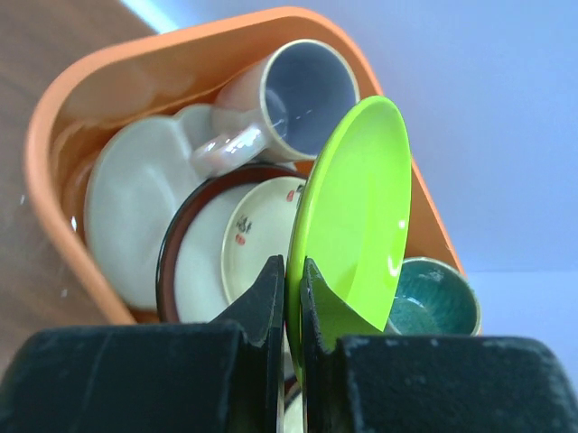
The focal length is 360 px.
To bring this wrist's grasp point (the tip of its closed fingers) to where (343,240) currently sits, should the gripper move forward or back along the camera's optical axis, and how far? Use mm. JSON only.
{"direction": "forward", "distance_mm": 47}

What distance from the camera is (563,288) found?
1.621 ft

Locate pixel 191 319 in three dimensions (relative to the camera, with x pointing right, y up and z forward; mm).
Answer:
(-77, -72, 262)

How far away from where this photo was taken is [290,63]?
265 mm

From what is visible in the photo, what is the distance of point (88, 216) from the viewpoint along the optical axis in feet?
0.865

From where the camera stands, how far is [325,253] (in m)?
0.181

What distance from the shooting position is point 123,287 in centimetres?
27.6

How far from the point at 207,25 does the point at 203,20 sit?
0.188 m

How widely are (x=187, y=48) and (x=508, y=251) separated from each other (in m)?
0.506

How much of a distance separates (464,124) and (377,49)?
0.120 meters

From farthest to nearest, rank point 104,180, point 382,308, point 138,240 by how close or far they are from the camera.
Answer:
point 138,240
point 104,180
point 382,308

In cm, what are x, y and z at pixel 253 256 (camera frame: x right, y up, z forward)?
(-3.5, -2.8, 29.3)

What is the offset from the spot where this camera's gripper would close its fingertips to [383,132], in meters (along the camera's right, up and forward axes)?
(0.049, 0.067, 0.043)

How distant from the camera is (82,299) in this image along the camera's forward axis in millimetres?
309

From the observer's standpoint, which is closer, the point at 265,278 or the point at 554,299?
the point at 265,278

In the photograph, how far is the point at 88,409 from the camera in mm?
30

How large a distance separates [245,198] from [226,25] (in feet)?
0.415

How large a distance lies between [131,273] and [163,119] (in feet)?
0.439

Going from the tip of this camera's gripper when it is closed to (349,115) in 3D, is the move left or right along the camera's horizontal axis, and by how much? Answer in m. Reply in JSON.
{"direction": "right", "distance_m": 0.023}

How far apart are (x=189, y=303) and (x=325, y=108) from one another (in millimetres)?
185

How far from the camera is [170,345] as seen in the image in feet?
0.109

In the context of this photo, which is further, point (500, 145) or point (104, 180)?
point (500, 145)

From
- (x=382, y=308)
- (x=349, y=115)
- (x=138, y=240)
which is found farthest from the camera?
(x=138, y=240)

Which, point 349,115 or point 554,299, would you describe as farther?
point 554,299

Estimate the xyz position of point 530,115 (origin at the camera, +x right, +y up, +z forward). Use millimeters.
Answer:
(219, 99, 328)

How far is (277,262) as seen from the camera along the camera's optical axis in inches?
5.23

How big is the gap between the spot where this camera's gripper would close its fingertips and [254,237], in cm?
15.0
